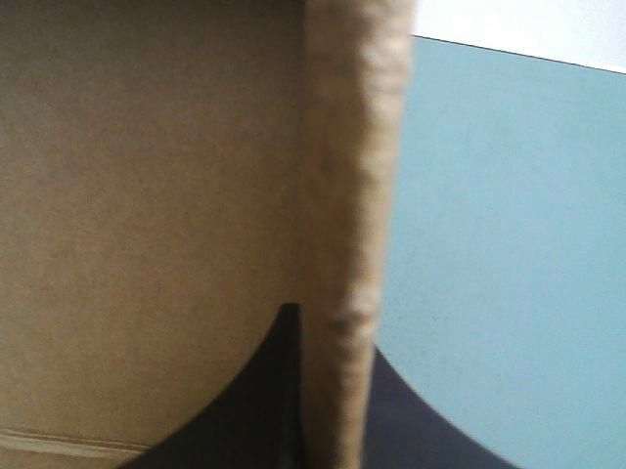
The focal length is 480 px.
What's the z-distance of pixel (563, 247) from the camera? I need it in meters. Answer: 0.466 m
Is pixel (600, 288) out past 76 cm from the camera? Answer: no
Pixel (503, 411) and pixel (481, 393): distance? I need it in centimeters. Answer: 2.2 cm
